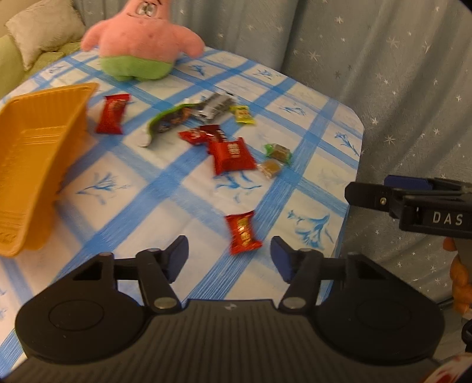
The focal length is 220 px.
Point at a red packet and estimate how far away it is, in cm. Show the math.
Position in the image: (233, 156)
Edge pixels: (230, 142), (234, 170)
Apparent size = sqrt((234 - 230)**2 + (170 - 142)**2) = 28 px
Actual size ~ 3.5 cm
Distance from the camera = focal length * actual size / apparent size = 220 * 3.5 / 28 = 27.5 cm
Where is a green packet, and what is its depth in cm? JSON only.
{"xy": [274, 150], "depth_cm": 29.3}
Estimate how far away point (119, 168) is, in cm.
25.6
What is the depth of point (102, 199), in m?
0.23
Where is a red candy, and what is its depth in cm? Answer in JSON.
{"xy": [243, 241], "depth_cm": 21.3}
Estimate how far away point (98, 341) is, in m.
0.04
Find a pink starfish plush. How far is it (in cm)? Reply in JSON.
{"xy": [138, 43], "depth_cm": 29.1}
